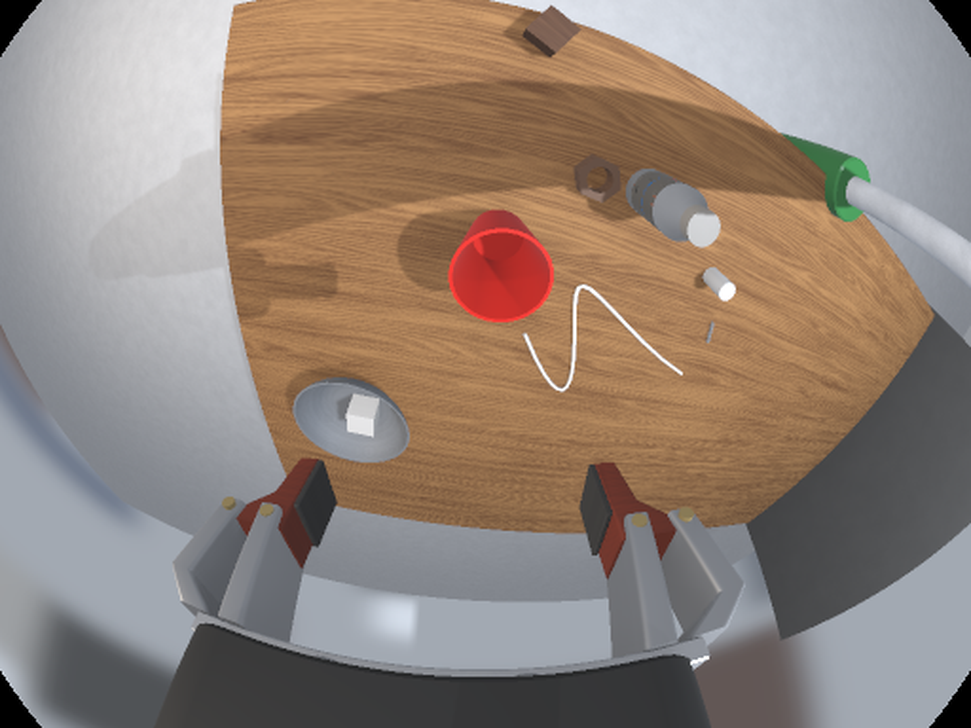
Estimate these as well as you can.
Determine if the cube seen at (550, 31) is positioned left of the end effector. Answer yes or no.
No.
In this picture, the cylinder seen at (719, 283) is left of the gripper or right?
right
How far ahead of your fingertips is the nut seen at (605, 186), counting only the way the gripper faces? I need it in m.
0.247
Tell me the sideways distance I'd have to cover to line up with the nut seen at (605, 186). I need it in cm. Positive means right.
12.3
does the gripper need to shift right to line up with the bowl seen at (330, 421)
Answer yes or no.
No.
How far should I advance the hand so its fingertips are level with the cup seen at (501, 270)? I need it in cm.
25.8
